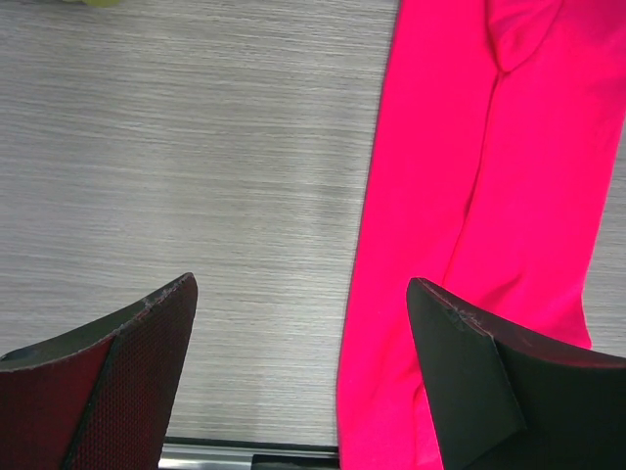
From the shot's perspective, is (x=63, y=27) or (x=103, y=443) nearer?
(x=103, y=443)

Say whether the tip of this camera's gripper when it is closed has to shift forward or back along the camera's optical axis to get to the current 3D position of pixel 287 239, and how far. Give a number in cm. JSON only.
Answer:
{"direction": "forward", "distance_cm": 17.3}

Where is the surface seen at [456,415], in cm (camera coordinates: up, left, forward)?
(-4.9, -3.9, 10.4)

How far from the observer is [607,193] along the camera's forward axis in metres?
0.320

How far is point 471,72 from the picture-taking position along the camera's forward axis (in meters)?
0.305

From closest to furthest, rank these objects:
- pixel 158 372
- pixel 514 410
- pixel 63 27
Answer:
pixel 514 410
pixel 158 372
pixel 63 27

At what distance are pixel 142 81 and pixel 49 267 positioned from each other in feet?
0.569

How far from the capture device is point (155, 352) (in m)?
0.107

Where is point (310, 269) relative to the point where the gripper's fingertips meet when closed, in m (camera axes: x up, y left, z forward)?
(-0.009, 0.000, 0.177)

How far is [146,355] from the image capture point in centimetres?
10.2

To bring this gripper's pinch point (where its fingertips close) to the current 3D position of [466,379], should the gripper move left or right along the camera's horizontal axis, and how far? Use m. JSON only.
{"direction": "right", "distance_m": 0.042}

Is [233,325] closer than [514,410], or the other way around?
[514,410]

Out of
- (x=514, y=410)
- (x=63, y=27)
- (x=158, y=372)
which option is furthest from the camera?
(x=63, y=27)

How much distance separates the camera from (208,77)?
305mm

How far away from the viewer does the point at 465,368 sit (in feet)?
0.321

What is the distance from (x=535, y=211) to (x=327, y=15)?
0.766 ft

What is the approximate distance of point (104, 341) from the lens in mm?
84

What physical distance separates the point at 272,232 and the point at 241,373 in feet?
0.418

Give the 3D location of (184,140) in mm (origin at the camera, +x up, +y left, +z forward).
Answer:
(78, 105, 310)

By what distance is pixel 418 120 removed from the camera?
1.011 ft

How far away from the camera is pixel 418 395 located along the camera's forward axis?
330 millimetres

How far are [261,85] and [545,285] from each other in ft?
0.955

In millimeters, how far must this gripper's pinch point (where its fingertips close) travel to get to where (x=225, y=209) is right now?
187

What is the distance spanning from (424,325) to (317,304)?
205 millimetres

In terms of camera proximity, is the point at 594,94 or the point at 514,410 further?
the point at 594,94

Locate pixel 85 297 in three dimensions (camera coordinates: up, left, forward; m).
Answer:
(-0.051, 0.194, 0.324)

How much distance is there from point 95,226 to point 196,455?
220 millimetres
